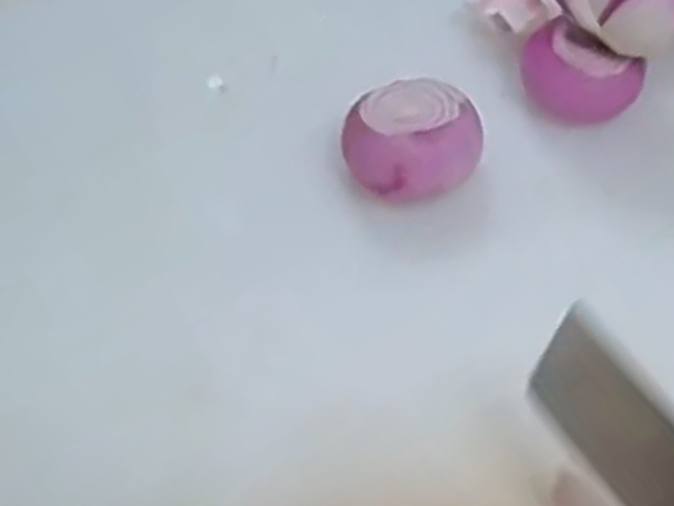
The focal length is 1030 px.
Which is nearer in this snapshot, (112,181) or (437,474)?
(437,474)

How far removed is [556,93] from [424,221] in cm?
12.8

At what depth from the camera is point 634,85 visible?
2.273ft

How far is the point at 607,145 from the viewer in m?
0.690

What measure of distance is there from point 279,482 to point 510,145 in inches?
10.85

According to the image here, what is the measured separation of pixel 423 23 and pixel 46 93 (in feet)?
0.894

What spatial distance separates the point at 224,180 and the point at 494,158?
18.4cm

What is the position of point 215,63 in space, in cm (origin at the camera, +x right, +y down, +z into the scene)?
(-8.7, -13.7, 74.7)

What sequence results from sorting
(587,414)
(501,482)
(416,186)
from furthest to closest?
(416,186) > (501,482) > (587,414)

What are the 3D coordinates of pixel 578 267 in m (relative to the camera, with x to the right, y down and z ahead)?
(0.155, 0.010, 0.651)

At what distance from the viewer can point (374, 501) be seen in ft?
1.842

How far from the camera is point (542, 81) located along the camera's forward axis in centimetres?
69.1

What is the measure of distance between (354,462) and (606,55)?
31.6 centimetres

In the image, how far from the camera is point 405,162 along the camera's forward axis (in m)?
0.634

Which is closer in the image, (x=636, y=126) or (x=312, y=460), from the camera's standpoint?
(x=312, y=460)

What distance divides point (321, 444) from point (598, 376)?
18.8 centimetres

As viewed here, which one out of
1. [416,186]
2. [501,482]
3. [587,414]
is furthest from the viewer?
[416,186]

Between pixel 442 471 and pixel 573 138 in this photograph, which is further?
pixel 573 138

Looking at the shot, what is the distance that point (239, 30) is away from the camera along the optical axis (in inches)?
30.04

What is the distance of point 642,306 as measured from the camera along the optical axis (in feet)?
2.082

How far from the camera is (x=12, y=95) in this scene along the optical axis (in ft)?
2.347

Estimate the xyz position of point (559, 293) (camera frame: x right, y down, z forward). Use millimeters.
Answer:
(140, 25, 642)

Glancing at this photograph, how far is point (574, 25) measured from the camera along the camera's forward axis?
67.8 cm
